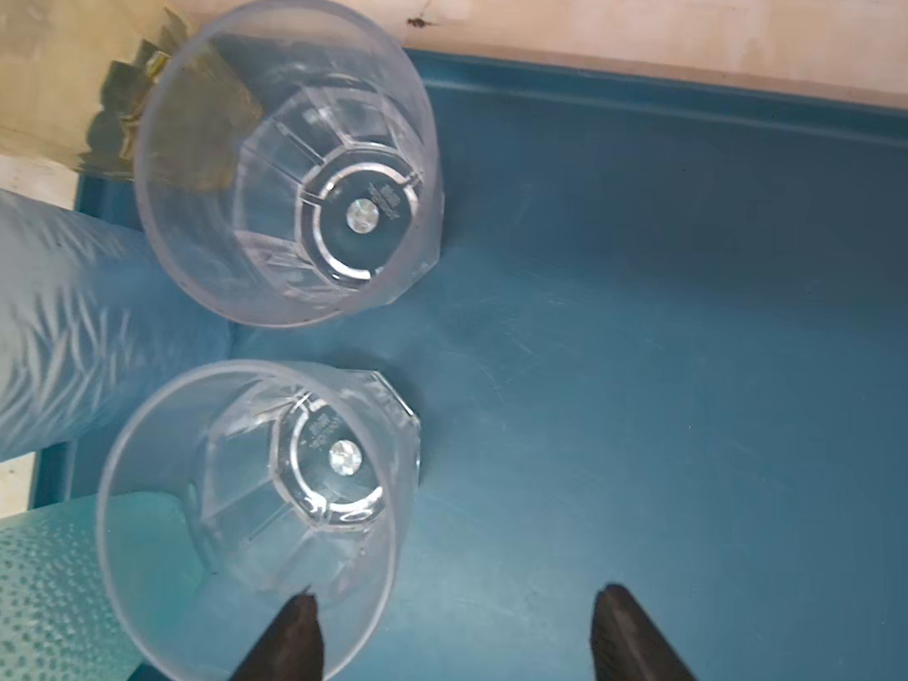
Project the fingertip-to-tray located at (709,347) vector onto the approach axis: how long is it? Use cm. Just the number. -> 13.3
Is the tray located at (709,347) leftwards compared to the claw? -> no
